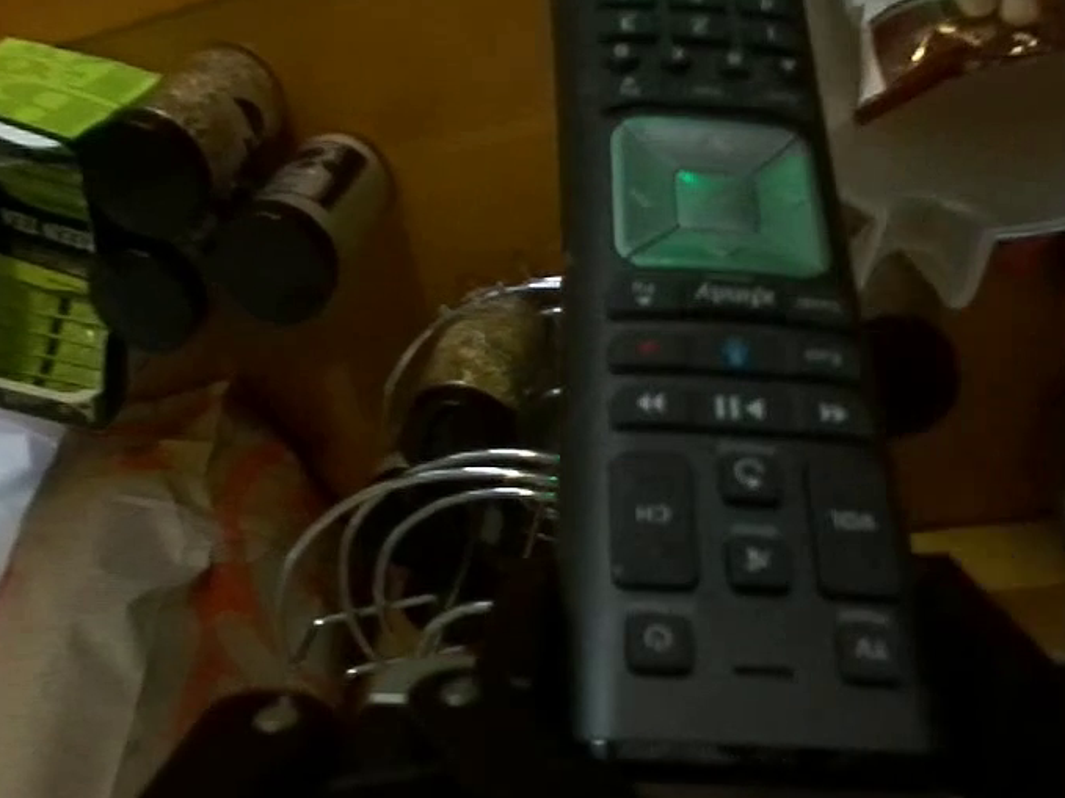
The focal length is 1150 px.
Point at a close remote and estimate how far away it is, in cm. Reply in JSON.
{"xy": [730, 530], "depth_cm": 14.5}
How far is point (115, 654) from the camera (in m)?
0.46
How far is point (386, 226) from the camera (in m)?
0.52
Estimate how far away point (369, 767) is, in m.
0.12
